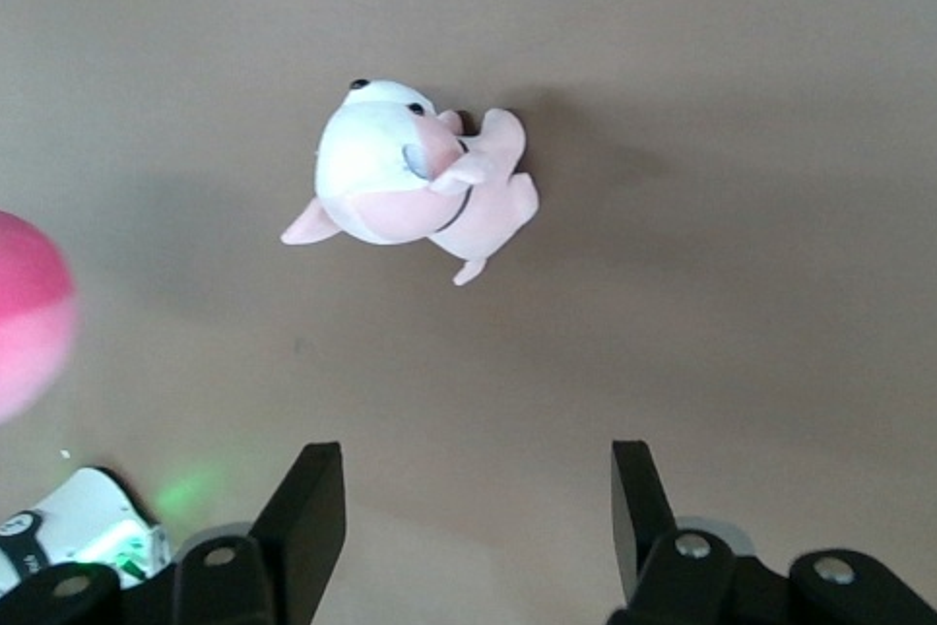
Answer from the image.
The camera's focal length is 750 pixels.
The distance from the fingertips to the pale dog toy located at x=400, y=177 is thirty-three centimetres.
